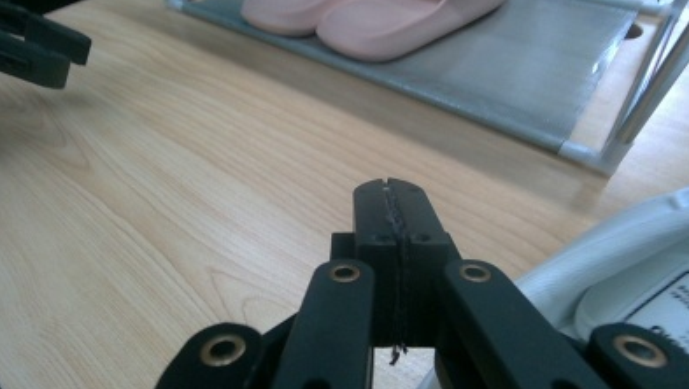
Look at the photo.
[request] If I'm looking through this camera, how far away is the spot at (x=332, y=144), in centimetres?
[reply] 28.0 cm
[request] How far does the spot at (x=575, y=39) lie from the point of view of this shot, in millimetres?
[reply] 348 mm
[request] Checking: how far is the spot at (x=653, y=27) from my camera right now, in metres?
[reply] 0.360 m
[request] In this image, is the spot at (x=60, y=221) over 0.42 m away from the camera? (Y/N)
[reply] N
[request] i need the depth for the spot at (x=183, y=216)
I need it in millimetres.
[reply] 245 mm
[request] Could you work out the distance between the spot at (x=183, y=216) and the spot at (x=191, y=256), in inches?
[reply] 1.3 in
